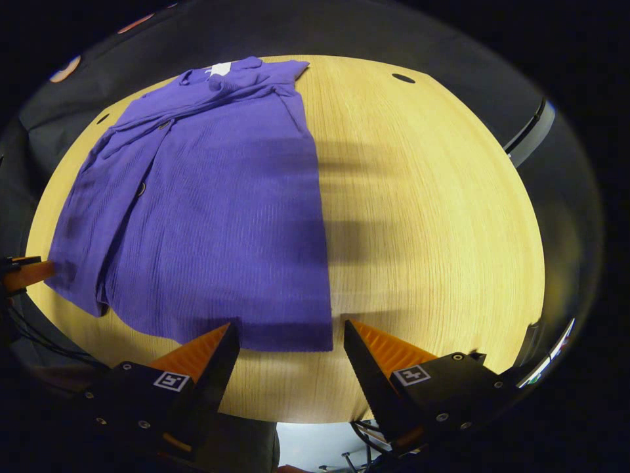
> How far into the scene is the spot at pixel (x=206, y=325), counting from the camera? Use inches.
~5.2 inches
> Which has the lower depth value, the spot at pixel (x=453, y=292) or the spot at pixel (x=301, y=138)?
the spot at pixel (x=453, y=292)
> Judge whether the spot at pixel (x=338, y=154) lies more than 20 inches away from the camera. (Y/N)
N
> camera to the spot at pixel (x=339, y=257) distance pls
Use inches.
~6.4 inches
> what's the real distance the spot at pixel (x=339, y=257) to the spot at pixel (x=453, y=292)
Use inches.
~4.5 inches
